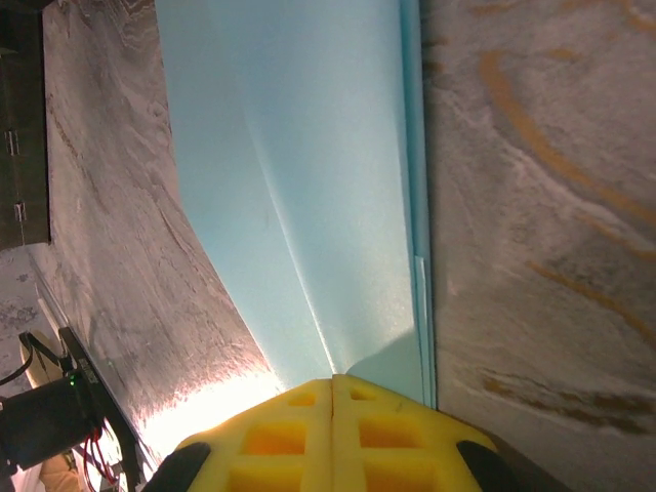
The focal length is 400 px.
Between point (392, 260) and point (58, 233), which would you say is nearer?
point (392, 260)

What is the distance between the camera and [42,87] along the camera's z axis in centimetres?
25.9

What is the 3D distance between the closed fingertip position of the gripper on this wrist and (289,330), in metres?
0.021

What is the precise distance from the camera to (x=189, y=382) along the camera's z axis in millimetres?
176

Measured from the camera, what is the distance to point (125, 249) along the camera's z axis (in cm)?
20.4

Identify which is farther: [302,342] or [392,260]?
[302,342]

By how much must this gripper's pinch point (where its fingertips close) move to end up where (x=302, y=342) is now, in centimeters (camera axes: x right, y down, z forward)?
(-0.8, -1.1, 0.8)

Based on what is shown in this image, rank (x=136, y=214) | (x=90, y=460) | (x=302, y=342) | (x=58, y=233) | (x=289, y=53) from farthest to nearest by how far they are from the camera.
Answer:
(x=90, y=460) > (x=58, y=233) > (x=136, y=214) > (x=302, y=342) > (x=289, y=53)

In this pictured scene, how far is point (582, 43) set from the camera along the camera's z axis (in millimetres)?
47

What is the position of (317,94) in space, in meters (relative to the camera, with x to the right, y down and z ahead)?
(-0.002, -0.028, 0.075)

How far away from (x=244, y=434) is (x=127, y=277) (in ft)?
0.567

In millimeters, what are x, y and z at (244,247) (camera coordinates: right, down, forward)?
(-23, 0, 111)

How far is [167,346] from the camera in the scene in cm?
18.8

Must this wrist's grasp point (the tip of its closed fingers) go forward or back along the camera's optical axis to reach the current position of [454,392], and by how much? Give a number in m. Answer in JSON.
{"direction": "back", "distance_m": 0.022}

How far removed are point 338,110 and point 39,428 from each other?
39.4 centimetres

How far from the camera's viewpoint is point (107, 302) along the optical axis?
0.263m

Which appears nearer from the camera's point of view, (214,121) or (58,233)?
(214,121)

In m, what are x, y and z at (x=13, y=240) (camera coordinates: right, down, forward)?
(-0.286, -0.006, 0.359)

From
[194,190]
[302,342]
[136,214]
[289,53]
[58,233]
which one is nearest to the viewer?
[289,53]

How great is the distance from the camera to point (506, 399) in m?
0.064

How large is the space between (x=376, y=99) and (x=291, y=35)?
0.080 feet

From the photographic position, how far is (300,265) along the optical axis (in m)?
0.093

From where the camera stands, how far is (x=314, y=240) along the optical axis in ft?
0.282

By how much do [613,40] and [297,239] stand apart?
0.064 m

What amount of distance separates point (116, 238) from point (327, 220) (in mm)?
174

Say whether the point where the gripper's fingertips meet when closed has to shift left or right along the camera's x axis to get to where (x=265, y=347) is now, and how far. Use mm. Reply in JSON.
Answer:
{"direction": "left", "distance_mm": 20}

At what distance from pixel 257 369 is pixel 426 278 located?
7.6 cm
